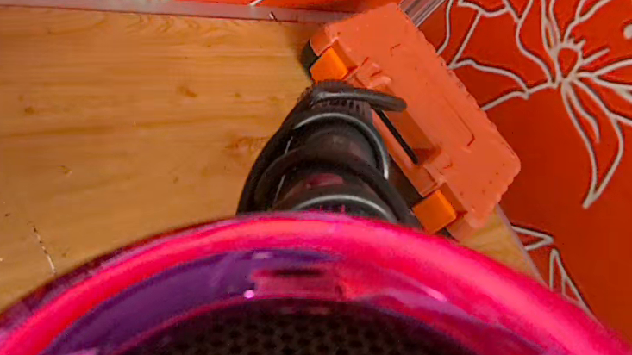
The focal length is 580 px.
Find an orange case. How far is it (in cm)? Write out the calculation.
Pixel: (447, 147)
Endpoints: (343, 21), (489, 217)
Size in pixels = √((489 − 343)² + (217 − 21)²) = 244 px
Actual size ≈ 26.2 cm
Distance = focal length × actual size ÷ size in pixels = 580 × 26.2 ÷ 244 = 62.3 cm
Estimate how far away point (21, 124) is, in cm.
43.4
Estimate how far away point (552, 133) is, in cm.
79.1
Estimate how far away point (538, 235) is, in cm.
81.4
